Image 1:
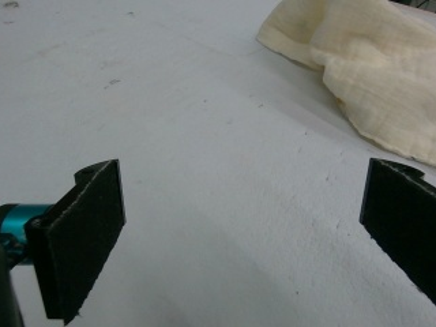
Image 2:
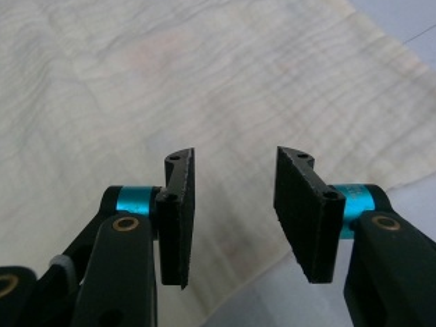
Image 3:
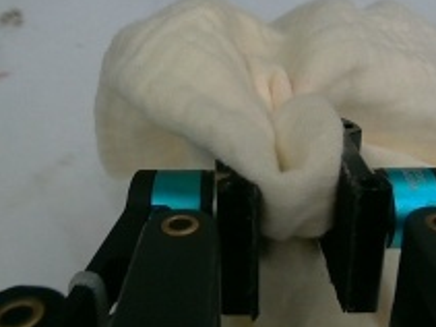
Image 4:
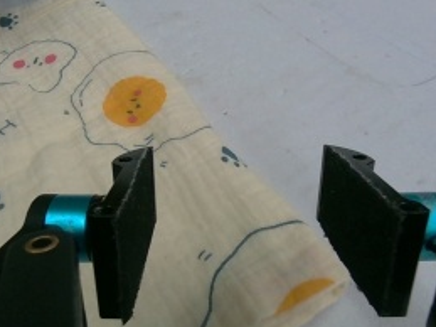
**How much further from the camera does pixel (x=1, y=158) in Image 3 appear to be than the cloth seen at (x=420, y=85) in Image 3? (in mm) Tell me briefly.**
Close to 127 mm.

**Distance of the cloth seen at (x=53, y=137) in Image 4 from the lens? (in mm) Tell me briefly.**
Roughly 196 mm from the viewpoint.

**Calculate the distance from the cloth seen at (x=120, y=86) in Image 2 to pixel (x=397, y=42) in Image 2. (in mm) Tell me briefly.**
182 mm or so.

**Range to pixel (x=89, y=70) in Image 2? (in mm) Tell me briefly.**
I'd say 194 mm.

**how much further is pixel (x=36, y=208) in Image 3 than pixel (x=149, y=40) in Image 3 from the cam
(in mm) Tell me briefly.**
It's 124 mm deeper.

